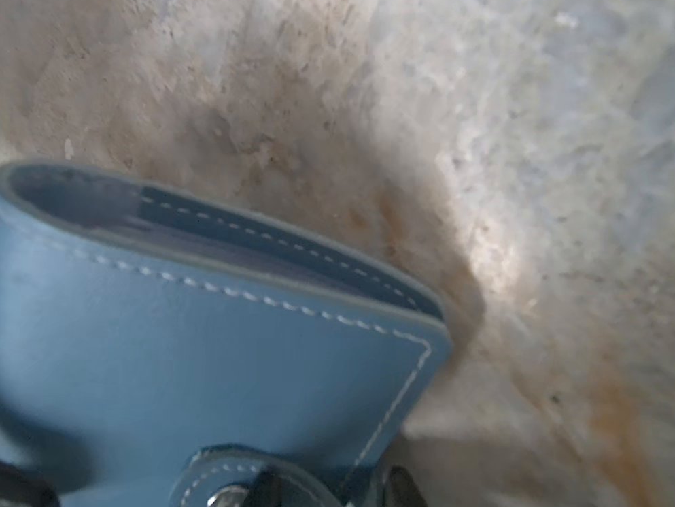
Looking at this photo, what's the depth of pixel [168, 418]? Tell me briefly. Somewhere near 81 millimeters.
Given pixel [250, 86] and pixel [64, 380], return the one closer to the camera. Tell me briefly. Should be pixel [64, 380].
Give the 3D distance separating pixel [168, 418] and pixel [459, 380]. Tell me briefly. ~53 millimeters
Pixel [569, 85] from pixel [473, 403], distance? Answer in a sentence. My estimate is 53 millimeters.
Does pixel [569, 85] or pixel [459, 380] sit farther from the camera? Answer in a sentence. Pixel [459, 380], it's more distant.
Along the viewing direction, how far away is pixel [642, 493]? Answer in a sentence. It's about 72 millimeters away.
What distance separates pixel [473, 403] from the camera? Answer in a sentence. I'd say 86 millimeters.
